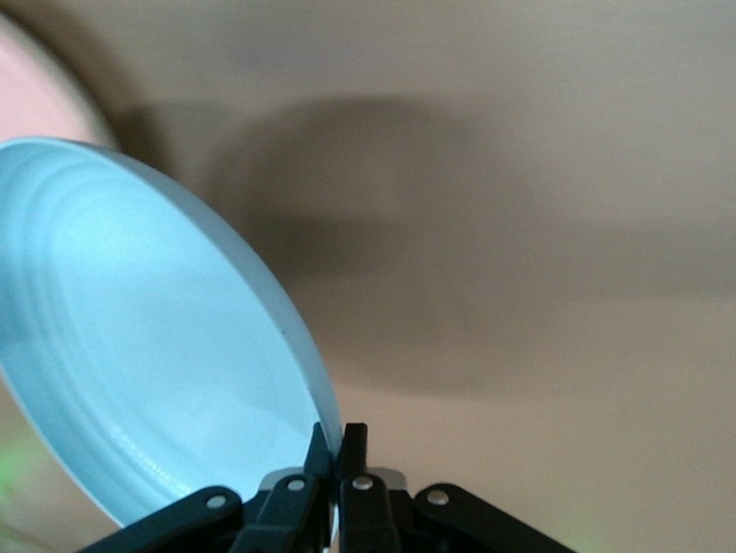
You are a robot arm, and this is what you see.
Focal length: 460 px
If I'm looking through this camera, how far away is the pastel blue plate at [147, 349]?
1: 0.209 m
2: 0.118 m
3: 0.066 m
1
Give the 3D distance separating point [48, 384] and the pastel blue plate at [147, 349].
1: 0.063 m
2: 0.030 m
1
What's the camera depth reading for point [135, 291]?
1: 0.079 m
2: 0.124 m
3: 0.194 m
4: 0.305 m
3
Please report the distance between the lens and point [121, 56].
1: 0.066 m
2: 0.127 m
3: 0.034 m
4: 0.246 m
4
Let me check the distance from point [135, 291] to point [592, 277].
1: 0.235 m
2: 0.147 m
1
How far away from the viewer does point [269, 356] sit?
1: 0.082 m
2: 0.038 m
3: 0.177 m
3
